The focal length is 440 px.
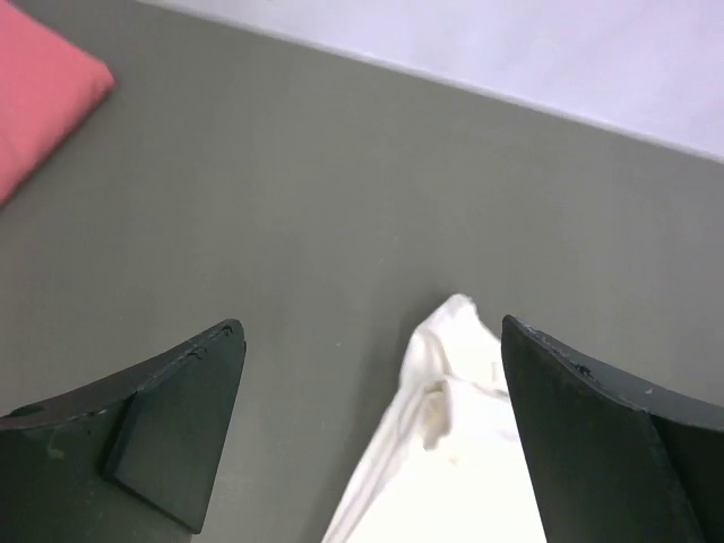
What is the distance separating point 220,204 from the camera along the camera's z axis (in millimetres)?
336

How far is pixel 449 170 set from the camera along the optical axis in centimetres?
38.7

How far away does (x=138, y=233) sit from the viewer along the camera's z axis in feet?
1.042

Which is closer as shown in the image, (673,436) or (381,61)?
(673,436)

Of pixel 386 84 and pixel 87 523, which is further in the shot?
pixel 386 84

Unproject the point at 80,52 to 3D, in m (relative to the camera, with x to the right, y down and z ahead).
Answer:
(-0.211, -0.162, 0.321)

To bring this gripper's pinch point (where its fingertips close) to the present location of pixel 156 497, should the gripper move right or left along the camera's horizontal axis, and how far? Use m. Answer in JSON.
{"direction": "left", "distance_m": 0.044}

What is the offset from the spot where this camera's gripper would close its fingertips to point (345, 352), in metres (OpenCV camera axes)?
(-0.017, 0.039, 0.171)

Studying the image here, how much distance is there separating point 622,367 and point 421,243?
7.67 inches

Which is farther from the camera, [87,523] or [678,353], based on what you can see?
[678,353]

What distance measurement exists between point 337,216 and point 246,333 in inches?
4.51

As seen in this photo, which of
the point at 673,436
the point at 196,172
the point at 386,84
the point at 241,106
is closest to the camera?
the point at 673,436

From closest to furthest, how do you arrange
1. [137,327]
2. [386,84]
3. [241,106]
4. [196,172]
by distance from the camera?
[137,327]
[196,172]
[241,106]
[386,84]

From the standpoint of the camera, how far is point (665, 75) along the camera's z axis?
1.225 feet

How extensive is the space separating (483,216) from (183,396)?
321 mm

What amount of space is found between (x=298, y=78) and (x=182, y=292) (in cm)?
21.1

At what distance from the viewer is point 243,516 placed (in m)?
0.276

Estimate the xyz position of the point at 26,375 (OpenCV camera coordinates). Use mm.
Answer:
(-216, 65, 276)

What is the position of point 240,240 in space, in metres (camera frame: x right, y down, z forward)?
(-0.095, -0.024, 0.331)

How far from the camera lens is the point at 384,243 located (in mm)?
353

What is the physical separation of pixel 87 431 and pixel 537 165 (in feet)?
1.362

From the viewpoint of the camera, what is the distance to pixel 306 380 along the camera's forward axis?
1.013ft

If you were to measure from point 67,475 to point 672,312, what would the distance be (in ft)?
1.483

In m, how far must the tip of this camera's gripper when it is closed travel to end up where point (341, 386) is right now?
0.175

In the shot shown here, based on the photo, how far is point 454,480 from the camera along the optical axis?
0.295 meters

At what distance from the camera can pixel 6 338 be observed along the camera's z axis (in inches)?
11.04

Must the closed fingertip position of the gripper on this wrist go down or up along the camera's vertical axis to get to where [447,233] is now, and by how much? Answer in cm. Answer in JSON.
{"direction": "up", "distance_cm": 5.1}
